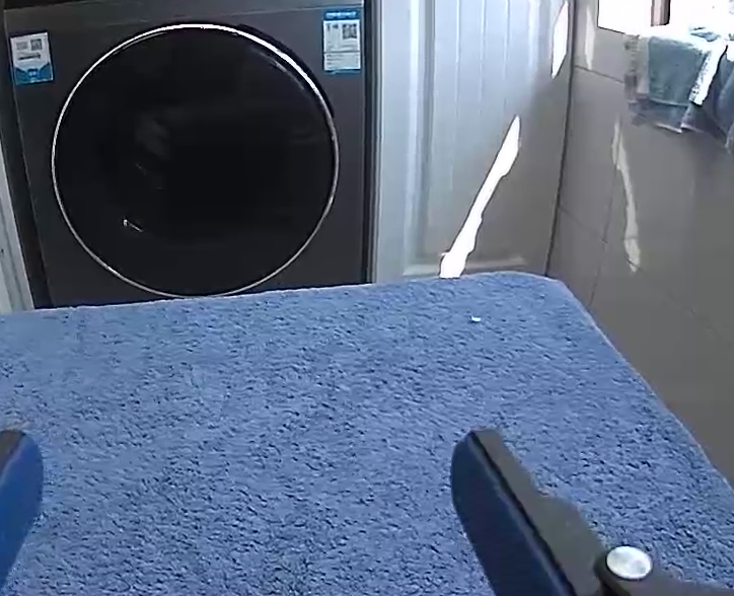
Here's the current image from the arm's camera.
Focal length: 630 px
| sensor-to-point (221, 171) distance (centimetres) | 99.2 |
| depth of point (212, 184) (centimetres) | 99.8 |
| point (172, 339) observed depth (centimetres) | 49.1 |
| point (421, 249) observed depth (centimetres) | 122.9 |
